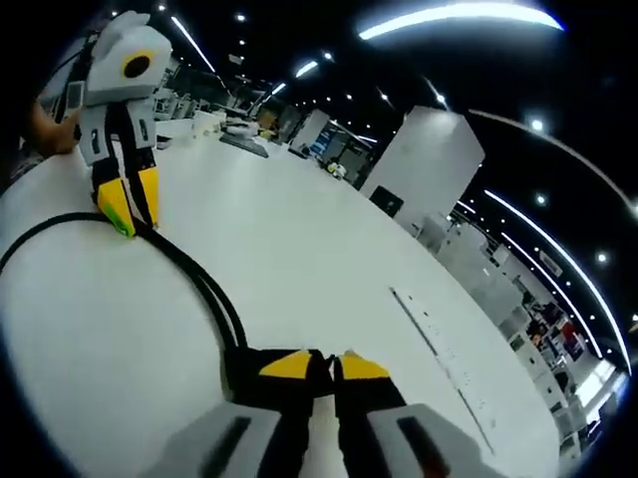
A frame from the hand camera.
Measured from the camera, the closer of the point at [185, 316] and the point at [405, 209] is the point at [185, 316].
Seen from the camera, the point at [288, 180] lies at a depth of fifty-four centimetres.
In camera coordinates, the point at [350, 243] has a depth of thirty-seven centimetres.
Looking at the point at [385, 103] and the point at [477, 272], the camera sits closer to the point at [477, 272].
